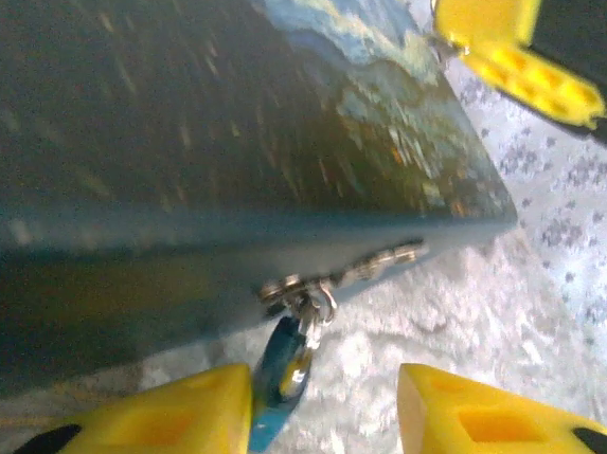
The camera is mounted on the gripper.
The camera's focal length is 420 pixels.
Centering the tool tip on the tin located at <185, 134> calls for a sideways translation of 1.8 centimeters to the left.
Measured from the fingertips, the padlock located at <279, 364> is 1.7 centimeters away.
